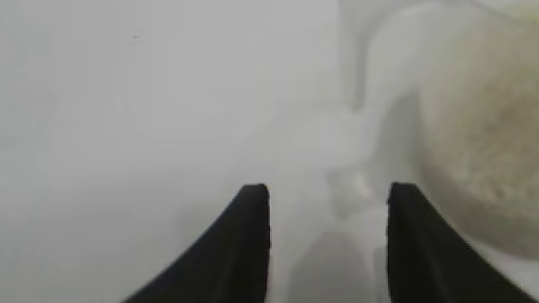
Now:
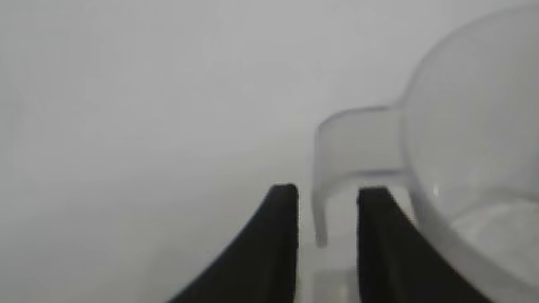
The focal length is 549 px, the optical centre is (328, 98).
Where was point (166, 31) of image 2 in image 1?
[228, 47]
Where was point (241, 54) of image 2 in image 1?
[311, 86]
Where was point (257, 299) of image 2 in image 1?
on the gripper
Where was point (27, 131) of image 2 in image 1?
[56, 146]
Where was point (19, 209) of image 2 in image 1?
[30, 246]
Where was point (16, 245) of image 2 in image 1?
[18, 292]
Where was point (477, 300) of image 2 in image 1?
on the gripper
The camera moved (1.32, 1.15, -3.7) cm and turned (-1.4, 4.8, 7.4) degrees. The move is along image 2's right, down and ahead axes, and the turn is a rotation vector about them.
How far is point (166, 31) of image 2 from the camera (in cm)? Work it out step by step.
Match in image 1: (228, 47)
Lens distortion: small
Corrected for the turn = (228, 47) rotated by (1.4, -4.8, -7.4) degrees = (173, 49)
Shift in y = 49 - 31 = 18 px
Pixels from centre = 49 - 98 = -49 px
Depth = (focal length · move down - pixels from centre · move ahead) / shift = (549 · 1.15 - (-49) · (-3.7)) / 18 = (631.35 - 181.3) / 18 = 450.05 / 18 = 25.0 cm
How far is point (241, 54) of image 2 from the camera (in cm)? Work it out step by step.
Match in image 1: (311, 86)
Lens distortion: small
Corrected for the turn = (311, 86) rotated by (1.4, -4.8, -7.4) degrees = (263, 78)
Shift in y = 78 - 54 = 24 px
Pixels from centre = 78 - 98 = -20 px
Depth = (focal length · move down - pixels from centre · move ahead) / shift = (549 · 1.15 - (-20) · (-3.7)) / 24 = (631.35 - 74) / 24 = 557.35 / 24 = 23.2 cm
